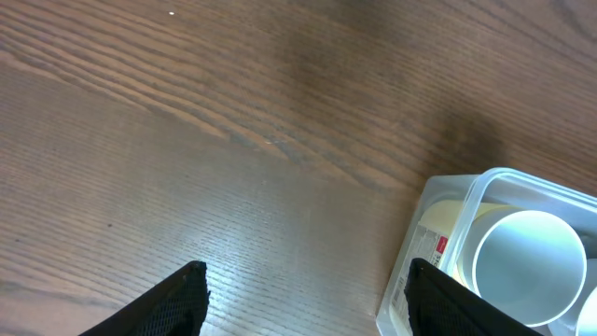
> What distance separates the container at (x=459, y=196) from the camera? Round it.
23 cm
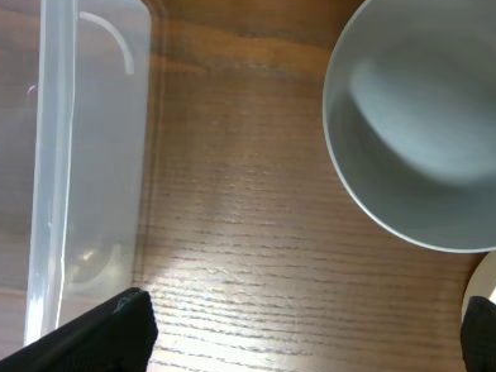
> What distance separates the container at (x=25, y=22) from the camera? Round it.
21 cm
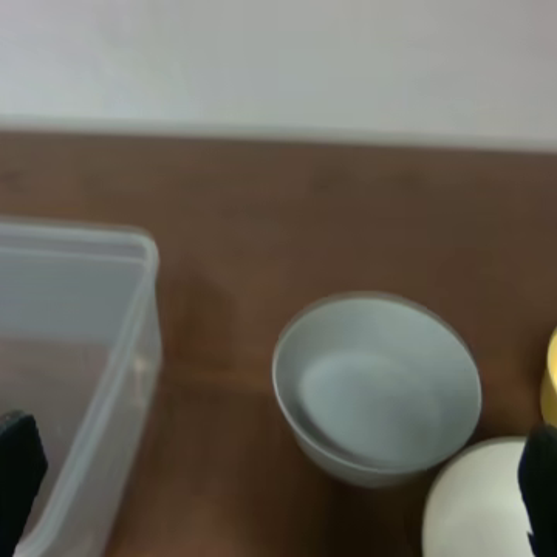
> What distance separates the container at (x=373, y=364) from the camera? Round it.
35 cm
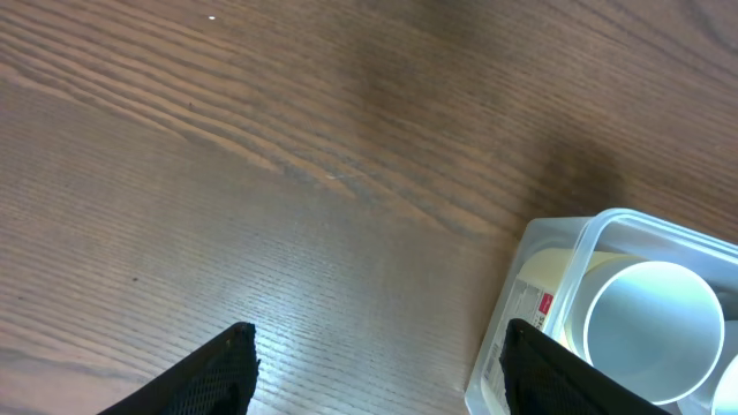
> What distance separates the container at (x=567, y=243) from the camera? Round it.
23 cm
